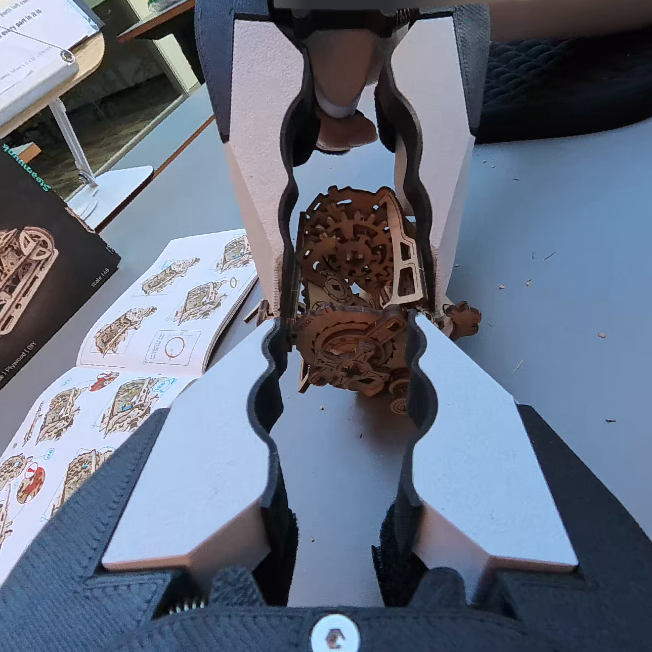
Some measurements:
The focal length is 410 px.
With the spot at pixel column 68, row 611 as zero, what's the depth of the spot at pixel column 200, row 442, in cm? Roughly is fine. Digits only.
Answer:
3
The spot at pixel column 131, row 180 and the spot at pixel column 210, row 134: distance, in cm? Roughly is fine. Digits only.
Answer:
12
Estimate the extra distance from the camera to the spot at pixel column 131, row 180 compared with the spot at pixel column 526, row 151. Measure in cm. Roughly is fine. Digits only.
Answer:
31
the spot at pixel column 427, row 290 or the spot at pixel column 210, row 134 nearer to camera
Answer:
spot at pixel column 427, row 290
How far away does the spot at pixel column 342, row 307 sit from the point where this was shot, in cm? Roughly is fine. Digits only.
Answer:
14
How much distance lies between the spot at pixel column 427, row 290 and the spot at pixel column 68, row 611, point to point, in cm? Roughly is fine. Digits only.
Answer:
13
